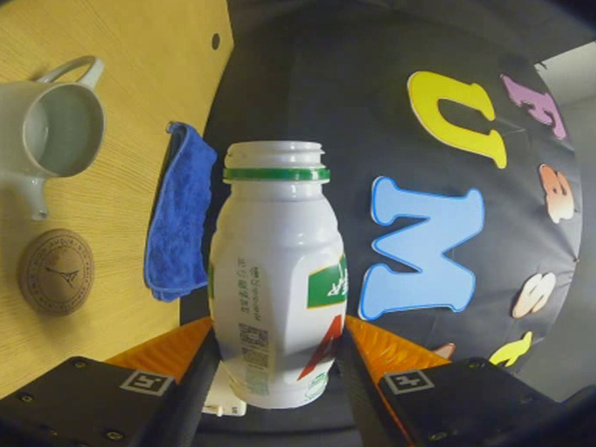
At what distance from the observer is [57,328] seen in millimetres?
152

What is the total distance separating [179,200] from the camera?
15.15 inches

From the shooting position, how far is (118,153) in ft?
0.78

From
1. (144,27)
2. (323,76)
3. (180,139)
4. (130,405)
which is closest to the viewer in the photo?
(130,405)

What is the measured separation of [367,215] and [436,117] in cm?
30.6

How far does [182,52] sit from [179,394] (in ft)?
1.52

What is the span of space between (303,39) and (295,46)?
1.04 inches

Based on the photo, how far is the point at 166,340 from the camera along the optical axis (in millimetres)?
102

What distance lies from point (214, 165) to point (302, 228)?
48.1cm

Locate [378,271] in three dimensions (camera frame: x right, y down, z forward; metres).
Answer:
(0.160, 0.107, 0.528)

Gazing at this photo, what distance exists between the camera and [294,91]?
516mm

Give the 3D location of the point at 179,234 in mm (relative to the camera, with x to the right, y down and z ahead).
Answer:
(-175, 20, 384)

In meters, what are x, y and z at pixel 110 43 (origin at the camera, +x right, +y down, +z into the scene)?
(-0.195, -0.219, 0.184)

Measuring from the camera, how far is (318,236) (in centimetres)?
9.1

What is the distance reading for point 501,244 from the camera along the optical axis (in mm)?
532

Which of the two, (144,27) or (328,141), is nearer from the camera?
(144,27)

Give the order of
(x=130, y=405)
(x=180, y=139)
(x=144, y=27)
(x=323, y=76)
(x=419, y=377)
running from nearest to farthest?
1. (x=130, y=405)
2. (x=419, y=377)
3. (x=144, y=27)
4. (x=180, y=139)
5. (x=323, y=76)

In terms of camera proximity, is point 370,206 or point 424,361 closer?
point 424,361

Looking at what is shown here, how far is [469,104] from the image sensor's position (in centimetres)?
51.6

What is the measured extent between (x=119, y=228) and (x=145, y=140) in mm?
125

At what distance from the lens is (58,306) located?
0.16 meters

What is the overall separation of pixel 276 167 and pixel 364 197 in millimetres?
474

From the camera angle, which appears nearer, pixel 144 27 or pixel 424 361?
pixel 424 361
